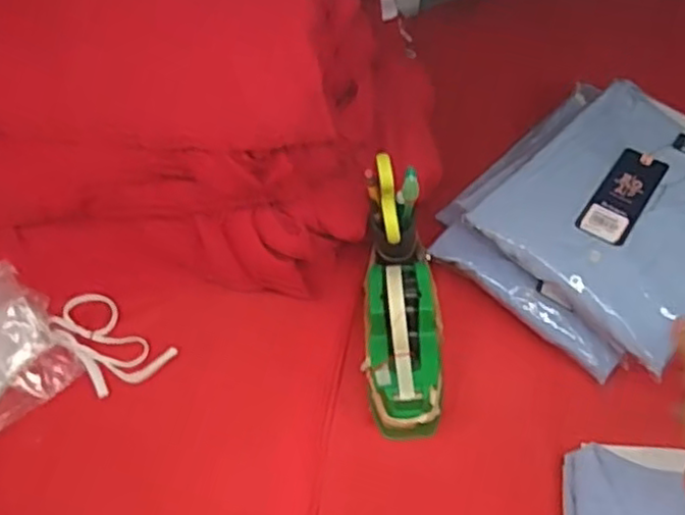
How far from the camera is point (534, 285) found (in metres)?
0.651

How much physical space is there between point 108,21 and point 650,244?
1.616ft

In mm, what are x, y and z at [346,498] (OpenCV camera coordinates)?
(7, 216, 622)

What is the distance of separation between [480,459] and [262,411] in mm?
211

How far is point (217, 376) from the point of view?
2.291ft

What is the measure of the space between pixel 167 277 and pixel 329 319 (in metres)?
0.166

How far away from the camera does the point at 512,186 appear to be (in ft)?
2.181

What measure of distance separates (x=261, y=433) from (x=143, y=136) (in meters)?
0.287

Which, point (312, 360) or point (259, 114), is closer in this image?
point (259, 114)

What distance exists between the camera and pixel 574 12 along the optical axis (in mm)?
902

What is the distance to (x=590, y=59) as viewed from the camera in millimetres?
915

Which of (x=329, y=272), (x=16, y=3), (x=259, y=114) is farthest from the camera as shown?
(x=329, y=272)

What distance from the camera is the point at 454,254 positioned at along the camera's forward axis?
26.93 inches

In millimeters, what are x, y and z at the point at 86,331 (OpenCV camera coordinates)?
(-252, 77, 731)

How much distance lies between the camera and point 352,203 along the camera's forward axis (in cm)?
65.6

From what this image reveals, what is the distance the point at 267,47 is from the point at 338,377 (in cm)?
30.7

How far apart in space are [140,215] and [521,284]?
0.363m

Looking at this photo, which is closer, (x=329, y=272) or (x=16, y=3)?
(x=16, y=3)

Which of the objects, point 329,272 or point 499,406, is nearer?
point 499,406

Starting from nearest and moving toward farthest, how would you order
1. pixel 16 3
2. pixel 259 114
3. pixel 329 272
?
pixel 259 114 < pixel 16 3 < pixel 329 272

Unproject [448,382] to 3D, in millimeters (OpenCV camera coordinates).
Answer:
(103, 120, 656)

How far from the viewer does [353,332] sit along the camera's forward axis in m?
0.694

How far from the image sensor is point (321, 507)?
2.033 feet
